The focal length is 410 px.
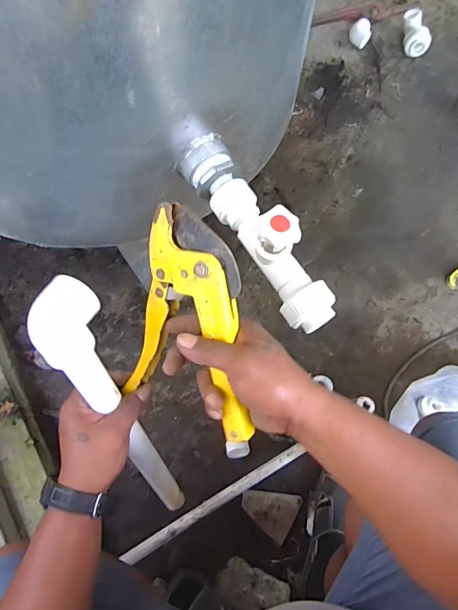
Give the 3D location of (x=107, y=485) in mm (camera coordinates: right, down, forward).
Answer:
(-122, 182, 408)

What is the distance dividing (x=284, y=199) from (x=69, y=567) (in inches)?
32.25

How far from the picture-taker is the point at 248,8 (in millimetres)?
411

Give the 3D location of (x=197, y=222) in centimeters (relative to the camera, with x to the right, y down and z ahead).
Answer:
(-2.8, -7.1, 35.2)

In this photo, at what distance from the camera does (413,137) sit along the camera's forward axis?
3.317ft

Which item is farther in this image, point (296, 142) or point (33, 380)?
point (296, 142)

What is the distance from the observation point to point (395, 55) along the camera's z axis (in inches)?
42.19

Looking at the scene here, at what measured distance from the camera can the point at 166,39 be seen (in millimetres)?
378

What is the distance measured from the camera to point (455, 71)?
1079 mm

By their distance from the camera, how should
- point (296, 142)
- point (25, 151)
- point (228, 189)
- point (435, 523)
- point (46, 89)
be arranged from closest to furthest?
1. point (435, 523)
2. point (46, 89)
3. point (25, 151)
4. point (228, 189)
5. point (296, 142)

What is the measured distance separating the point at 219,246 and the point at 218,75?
231mm

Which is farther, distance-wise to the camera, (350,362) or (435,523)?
(350,362)

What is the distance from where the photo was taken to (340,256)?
3.022ft

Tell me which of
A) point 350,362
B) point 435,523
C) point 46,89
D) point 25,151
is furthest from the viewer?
point 350,362

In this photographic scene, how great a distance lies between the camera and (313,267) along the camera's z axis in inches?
35.78

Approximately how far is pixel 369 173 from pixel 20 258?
0.85m

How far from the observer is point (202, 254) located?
0.35 metres

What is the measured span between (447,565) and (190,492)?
0.56 m

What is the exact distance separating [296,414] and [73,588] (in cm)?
27.4

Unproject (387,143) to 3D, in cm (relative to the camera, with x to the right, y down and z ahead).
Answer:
(39.1, -40.0, 100.3)

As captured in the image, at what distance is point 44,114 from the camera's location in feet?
1.36

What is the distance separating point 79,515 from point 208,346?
22.3cm

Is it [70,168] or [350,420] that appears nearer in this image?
[350,420]
